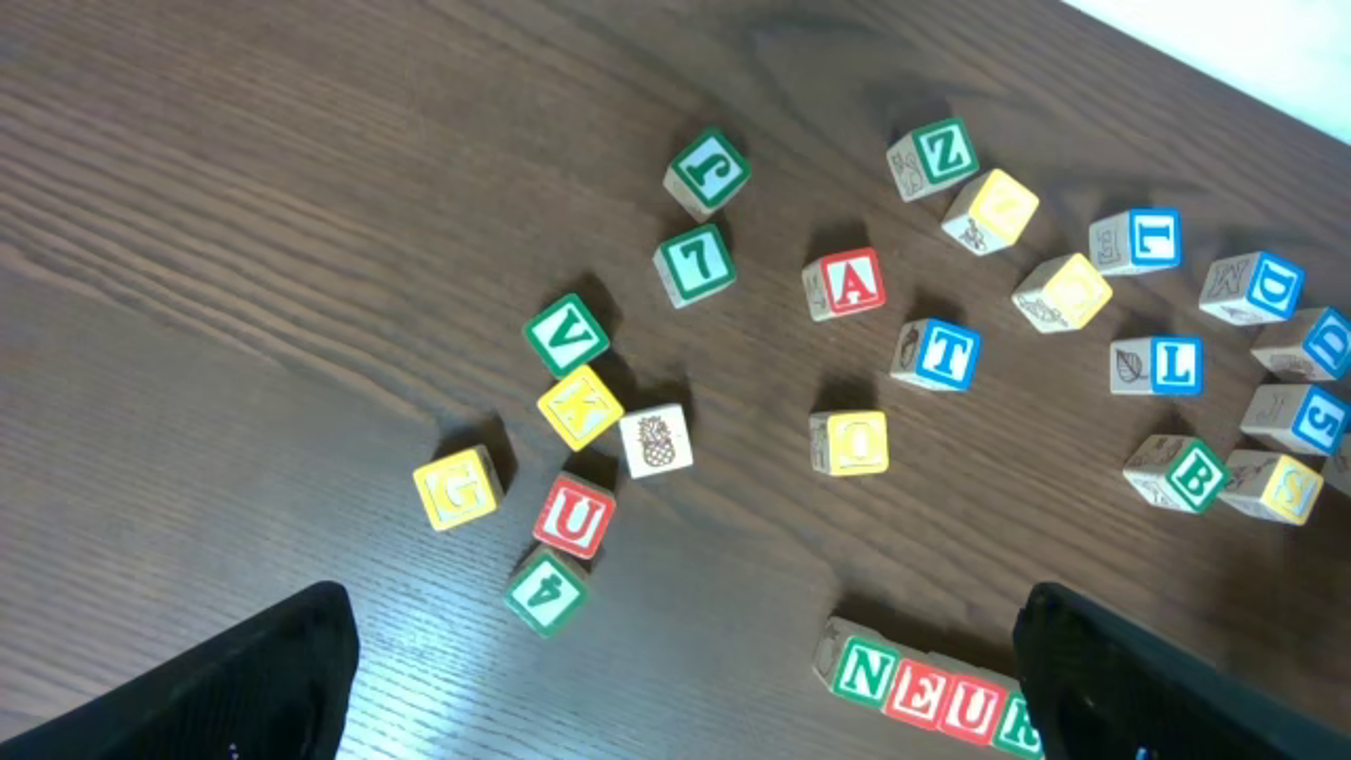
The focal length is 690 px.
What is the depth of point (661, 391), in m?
0.356
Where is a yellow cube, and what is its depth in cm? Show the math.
Location: (457, 482)
Edges: (422, 502), (495, 475)
Size in the image = √((495 − 422)² + (502 − 475)²) = 78 px
Real size ≈ 3.4 cm
Distance from the camera = focal length × real size ÷ size in the image = 690 × 3.4 ÷ 78 = 30.1 cm
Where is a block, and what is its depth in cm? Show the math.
Location: (1254, 281)
Edges: (1251, 254), (1251, 324)
Size in the image = 324 − 254 = 70 px
Real size ≈ 3.9 cm
Distance from the camera = focal length × real size ÷ size in the image = 690 × 3.9 ÷ 70 = 38.4 cm
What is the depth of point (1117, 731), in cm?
7.7
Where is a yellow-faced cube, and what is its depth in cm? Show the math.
Location: (579, 404)
Edges: (559, 381), (600, 432)
Size in the image = √((600 − 559)² + (432 − 381)²) = 65 px
Real size ≈ 3.0 cm
Distance from the camera = focal length × real size ÷ size in the image = 690 × 3.0 ÷ 65 = 31.8 cm
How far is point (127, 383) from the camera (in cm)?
32.3
